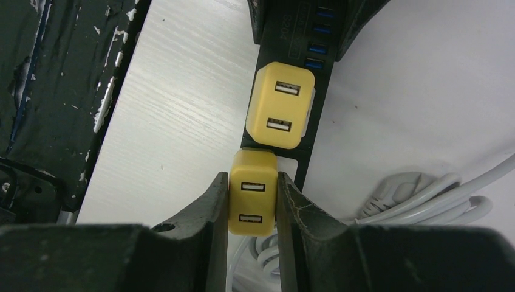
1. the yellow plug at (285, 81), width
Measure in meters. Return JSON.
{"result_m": 0.030}
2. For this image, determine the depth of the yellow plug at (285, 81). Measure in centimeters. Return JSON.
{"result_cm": 12.5}
